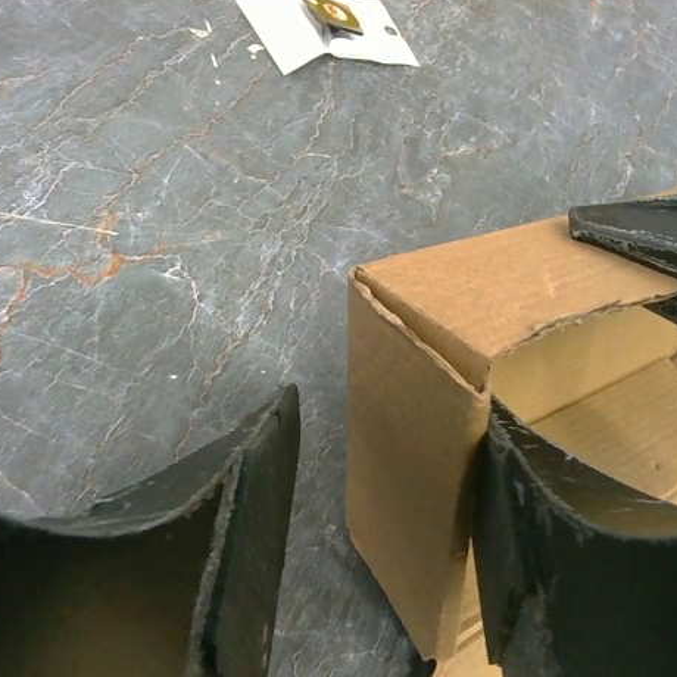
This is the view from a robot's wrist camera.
Does the box seen at (x=523, y=315) lie on the left-hand or right-hand side of the gripper?
=> right
Lateral offset, tool tip to the small white card seen at (x=292, y=36)? I need it in inches. Digits only. Positive means right.
=> -1.6
how far away is the box seen at (x=523, y=315) from the camera in this shot
I need it in inches. Digits only.
=> 4.7
Along the approach axis only, how far from the fingertips to the small white card seen at (x=292, y=36)? I need it in inches. Digits only.
=> 7.8
